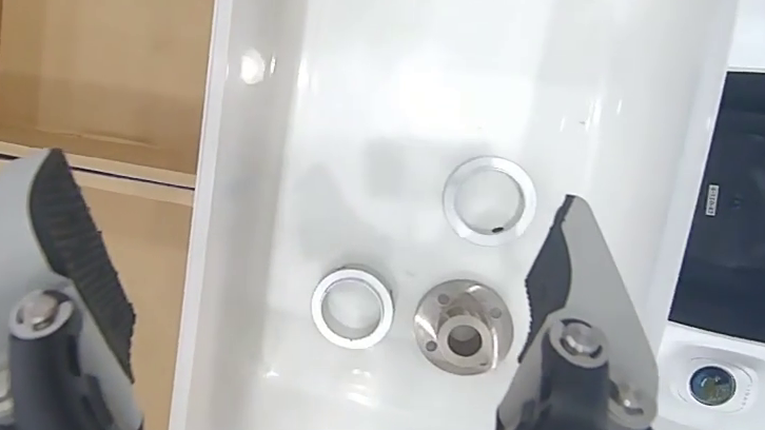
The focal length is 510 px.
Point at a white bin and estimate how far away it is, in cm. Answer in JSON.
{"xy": [420, 10], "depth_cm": 28.7}
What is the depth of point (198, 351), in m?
0.240
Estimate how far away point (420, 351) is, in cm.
30.7
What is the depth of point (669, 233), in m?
0.184
